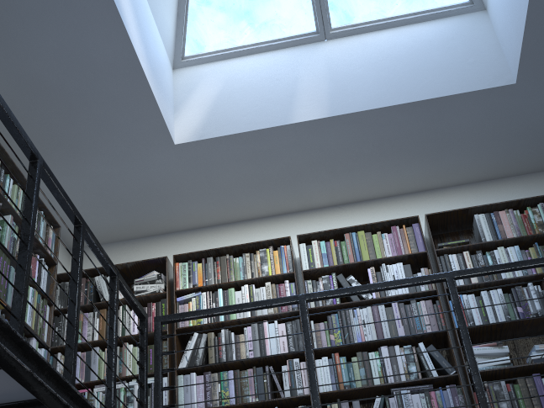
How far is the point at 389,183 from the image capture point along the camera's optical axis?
18.2 ft

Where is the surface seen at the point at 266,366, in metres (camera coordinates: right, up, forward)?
(-0.04, -1.03, 4.80)

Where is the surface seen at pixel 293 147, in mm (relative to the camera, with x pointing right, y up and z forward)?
(142, 384, 5069)

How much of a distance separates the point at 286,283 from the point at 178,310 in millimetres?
762

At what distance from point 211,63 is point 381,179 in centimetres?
149

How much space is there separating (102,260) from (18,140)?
98cm

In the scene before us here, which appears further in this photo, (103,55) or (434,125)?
(434,125)

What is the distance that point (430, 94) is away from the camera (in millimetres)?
4812

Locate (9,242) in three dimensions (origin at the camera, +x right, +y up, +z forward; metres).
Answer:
(-1.47, -0.22, 4.11)

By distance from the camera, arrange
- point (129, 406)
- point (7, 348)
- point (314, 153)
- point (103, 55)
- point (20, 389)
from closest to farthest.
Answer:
point (7, 348), point (20, 389), point (103, 55), point (129, 406), point (314, 153)

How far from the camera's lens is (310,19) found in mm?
5206

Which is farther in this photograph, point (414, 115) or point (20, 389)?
point (414, 115)

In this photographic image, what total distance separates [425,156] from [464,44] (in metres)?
0.81

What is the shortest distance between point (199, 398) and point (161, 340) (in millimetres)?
683

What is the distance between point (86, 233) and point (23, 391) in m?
0.84

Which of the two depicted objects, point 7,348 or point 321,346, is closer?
point 7,348

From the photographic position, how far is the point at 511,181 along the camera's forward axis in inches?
220

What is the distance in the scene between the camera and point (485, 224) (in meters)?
5.13

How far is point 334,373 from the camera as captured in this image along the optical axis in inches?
185

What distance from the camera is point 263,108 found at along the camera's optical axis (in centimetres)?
497

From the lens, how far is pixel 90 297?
5273mm

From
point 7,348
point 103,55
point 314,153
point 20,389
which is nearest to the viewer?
point 7,348

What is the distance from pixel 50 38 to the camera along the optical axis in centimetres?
406
